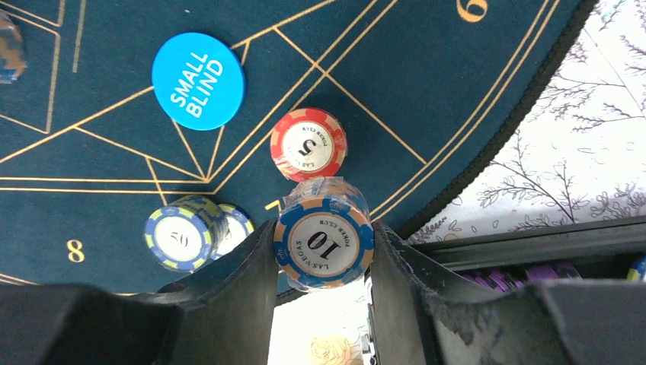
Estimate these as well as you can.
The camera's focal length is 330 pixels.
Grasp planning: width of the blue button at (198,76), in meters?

0.051 m or so.

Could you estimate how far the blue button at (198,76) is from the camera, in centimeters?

Looks like 17.3 cm.

